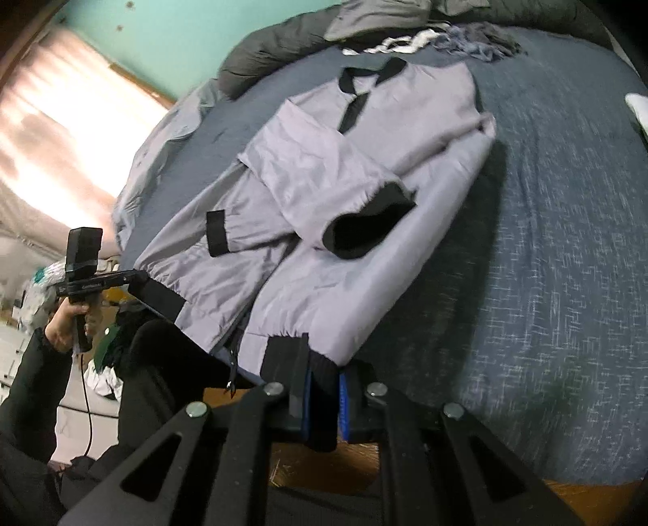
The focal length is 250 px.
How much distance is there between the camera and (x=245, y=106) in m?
0.790

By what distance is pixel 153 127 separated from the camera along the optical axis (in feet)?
4.469

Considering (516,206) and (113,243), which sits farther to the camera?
(113,243)

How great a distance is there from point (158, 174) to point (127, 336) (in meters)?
0.828

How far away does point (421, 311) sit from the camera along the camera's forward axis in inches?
8.91

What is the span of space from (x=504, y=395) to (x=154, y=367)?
1.662 ft

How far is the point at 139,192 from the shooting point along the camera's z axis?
2.952ft

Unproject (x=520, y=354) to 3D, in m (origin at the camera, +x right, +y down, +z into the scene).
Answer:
(0.163, 0.066, 0.150)

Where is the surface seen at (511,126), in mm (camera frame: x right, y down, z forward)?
(281, -224, 238)

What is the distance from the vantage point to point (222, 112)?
94.7 cm

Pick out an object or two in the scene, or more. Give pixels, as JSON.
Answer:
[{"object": "bright curtained window", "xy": [60, 141]}, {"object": "jacket", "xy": [364, 133]}]

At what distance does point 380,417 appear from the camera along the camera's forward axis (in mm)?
70

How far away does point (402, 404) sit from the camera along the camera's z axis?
2.79 inches

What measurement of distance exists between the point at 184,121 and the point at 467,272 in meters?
1.576

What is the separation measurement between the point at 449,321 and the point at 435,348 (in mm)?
28

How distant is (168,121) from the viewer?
3.884 ft

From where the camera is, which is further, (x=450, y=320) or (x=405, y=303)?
(x=405, y=303)

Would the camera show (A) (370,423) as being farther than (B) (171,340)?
No
